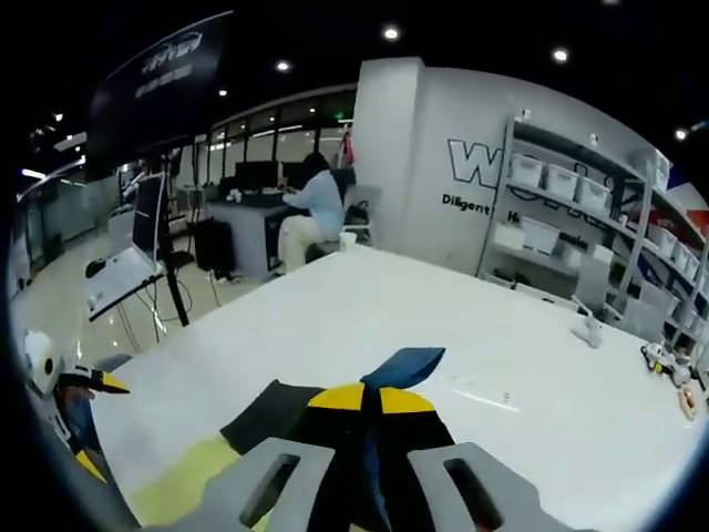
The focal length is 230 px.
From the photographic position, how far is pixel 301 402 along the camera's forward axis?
13.32 inches

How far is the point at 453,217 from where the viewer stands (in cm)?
237.3

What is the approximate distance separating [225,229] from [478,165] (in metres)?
2.73

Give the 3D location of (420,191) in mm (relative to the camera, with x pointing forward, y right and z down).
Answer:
(2433, 586, -956)

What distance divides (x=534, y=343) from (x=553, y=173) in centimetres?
165.2

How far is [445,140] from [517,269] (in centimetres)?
157.6

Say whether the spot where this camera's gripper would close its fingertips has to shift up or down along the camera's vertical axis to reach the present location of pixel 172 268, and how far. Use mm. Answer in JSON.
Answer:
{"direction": "up", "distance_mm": 85}

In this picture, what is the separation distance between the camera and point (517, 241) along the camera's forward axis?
5.483 feet

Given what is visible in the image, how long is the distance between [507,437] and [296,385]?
396 millimetres

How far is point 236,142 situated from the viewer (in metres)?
3.91

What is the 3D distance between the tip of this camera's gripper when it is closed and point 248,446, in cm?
28.7

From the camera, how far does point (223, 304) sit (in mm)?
1812

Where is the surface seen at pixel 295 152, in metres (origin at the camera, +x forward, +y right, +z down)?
(3.443, -1.223, -2.122)

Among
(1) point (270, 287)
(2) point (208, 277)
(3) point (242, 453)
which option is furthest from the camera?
(2) point (208, 277)

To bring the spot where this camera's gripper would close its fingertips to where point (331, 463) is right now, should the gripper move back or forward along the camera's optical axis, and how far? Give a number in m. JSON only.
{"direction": "back", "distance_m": 0.075}

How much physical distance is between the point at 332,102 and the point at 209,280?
119.52 inches

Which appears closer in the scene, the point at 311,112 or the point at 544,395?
the point at 544,395

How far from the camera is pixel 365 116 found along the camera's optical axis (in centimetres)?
214.0

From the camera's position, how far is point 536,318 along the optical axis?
65.2 centimetres

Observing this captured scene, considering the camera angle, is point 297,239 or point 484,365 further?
point 297,239

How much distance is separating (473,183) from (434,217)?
0.59 meters

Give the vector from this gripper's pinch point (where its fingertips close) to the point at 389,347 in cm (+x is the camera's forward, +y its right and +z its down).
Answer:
(37.2, 3.7, 9.8)

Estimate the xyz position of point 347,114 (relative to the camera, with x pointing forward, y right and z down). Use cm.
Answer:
(284.6, -29.6, -239.7)

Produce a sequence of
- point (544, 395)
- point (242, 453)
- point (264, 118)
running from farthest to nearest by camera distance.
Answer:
1. point (264, 118)
2. point (544, 395)
3. point (242, 453)

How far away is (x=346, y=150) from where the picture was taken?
7.444ft

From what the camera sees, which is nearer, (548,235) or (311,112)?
(548,235)

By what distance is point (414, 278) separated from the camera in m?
0.83
